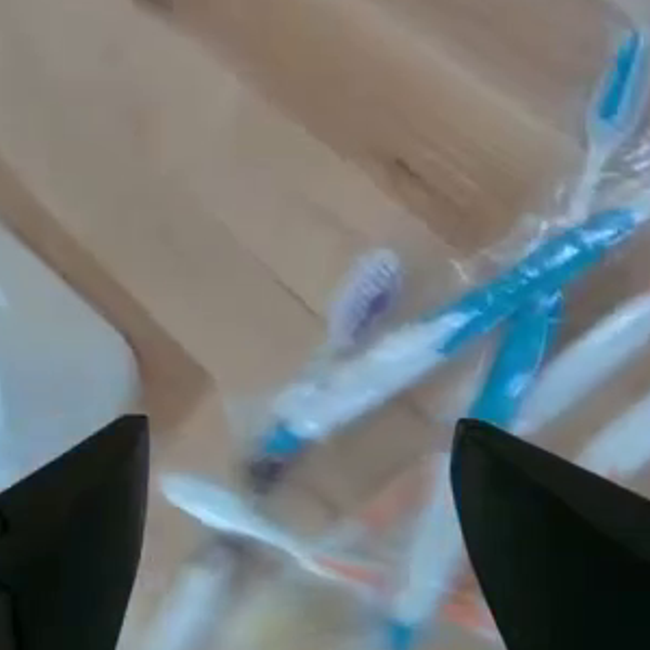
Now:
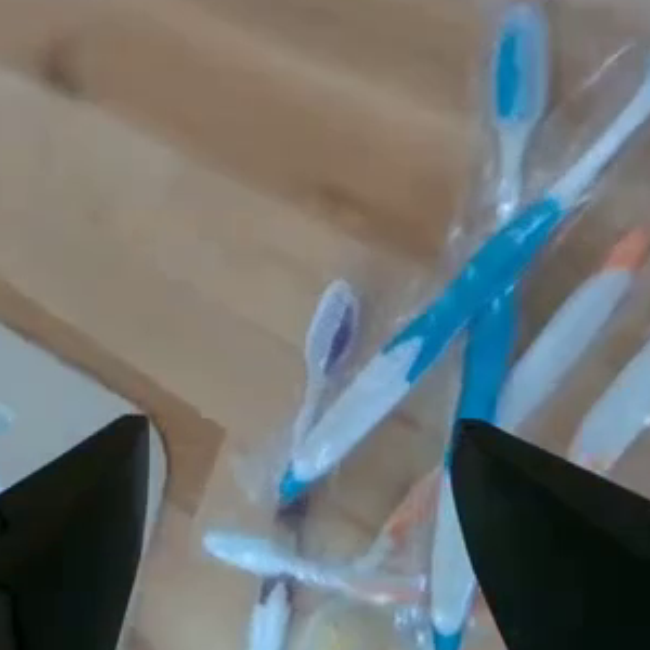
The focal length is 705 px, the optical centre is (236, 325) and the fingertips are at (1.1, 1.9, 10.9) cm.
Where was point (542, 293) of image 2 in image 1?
[588, 303]
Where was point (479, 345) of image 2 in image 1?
[517, 338]
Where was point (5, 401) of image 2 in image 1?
out of view
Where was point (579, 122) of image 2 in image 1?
out of view
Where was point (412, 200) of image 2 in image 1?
[482, 189]
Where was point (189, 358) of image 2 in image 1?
[197, 294]
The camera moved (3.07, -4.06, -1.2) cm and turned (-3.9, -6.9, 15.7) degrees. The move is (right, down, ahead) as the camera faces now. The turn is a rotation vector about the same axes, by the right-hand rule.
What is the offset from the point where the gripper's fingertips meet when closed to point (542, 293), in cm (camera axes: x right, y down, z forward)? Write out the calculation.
Same point in image 1: (588, 303)
Lens distortion: small
With the camera's turn undone = (588, 303) rotated by (3.9, 6.9, -15.7) degrees = (676, 138)
Parallax in y = 138 - 293 = -155 px
Pixels from centre = 138 - 325 = -187 px
Depth = (focal length * move down - pixels from centre * move ahead) / parallax = (705 * (-4.06) - (-187) * (-1.2)) / (-155) = (-2862.3 - 224.4) / (-155) = -3086.7 / (-155) = 19.9 cm
Right of the camera = (x - centre x) * depth / focal length = (542 - 236) * 19.9 / 705 = 8.6 cm
Down from the camera = (y - centre y) * depth / focal length = (293 - 325) * 19.9 / 705 = -0.9 cm
Offset = (right, down, depth) - fingertips = (8.6, -0.9, 19.9) - (1.1, 1.9, 10.9) = (7.5, -2.8, 9.0) cm
Between the fingers? no
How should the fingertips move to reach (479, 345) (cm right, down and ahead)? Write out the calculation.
Same point in image 1: (517, 338)
Lens distortion: small
With the camera's turn undone = (517, 338) rotated by (3.9, 6.9, -15.7) degrees = (607, 196)
Parallax in y = 196 - 345 = -149 px
Pixels from centre = 196 - 325 = -129 px
Depth = (focal length * move down - pixels from centre * move ahead) / parallax = (705 * (-4.06) - (-129) * (-1.2)) / (-149) = (-2862.3 - 154.8) / (-149) = -3017.1 / (-149) = 20.2 cm
Right of the camera = (x - centre x) * depth / focal length = (479 - 236) * 20.2 / 705 = 7.0 cm
Down from the camera = (y - centre y) * depth / focal length = (345 - 325) * 20.2 / 705 = 0.6 cm
Offset = (right, down, depth) - fingertips = (7.0, 0.6, 20.2) - (1.1, 1.9, 10.9) = (5.9, -1.3, 9.3) cm
Between the fingers? no
